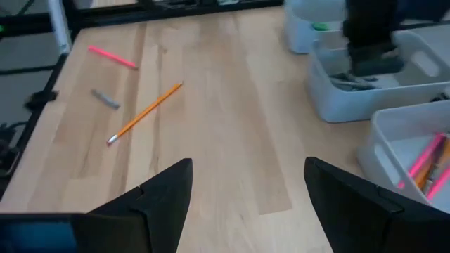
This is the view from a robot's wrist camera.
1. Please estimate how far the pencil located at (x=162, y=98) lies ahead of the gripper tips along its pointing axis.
Projected onto the approach axis, the distance from the fingertips to the pencil located at (x=162, y=98) comes to 335 millimeters.
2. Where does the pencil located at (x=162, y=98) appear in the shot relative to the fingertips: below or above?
The pencil located at (x=162, y=98) appears above the fingertips in the shot.
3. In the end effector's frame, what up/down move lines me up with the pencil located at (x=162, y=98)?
The TCP, moving up or down in the tool frame to center on the pencil located at (x=162, y=98), needs to go 46 millimeters down.
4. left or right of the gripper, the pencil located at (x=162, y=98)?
Relative to the end effector, the pencil located at (x=162, y=98) falls on the left.
